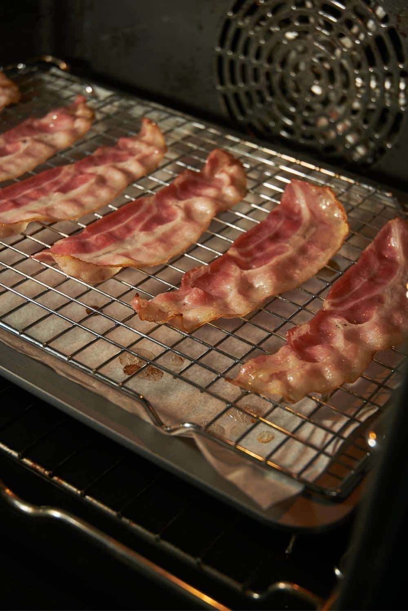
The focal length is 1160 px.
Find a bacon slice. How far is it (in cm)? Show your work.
Position in the image: (258, 261)
Endpoints: (144, 319), (340, 207)
Size in pixels = √((340 - 144)² + (319 - 207)²) = 226 px
Real size ≈ 15.5 cm
Depth = focal length · real size / size in pixels = 1160 · 15.5 / 226 = 79.6 cm
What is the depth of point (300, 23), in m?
0.88
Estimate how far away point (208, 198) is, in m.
0.86
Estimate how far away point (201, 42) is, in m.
0.93
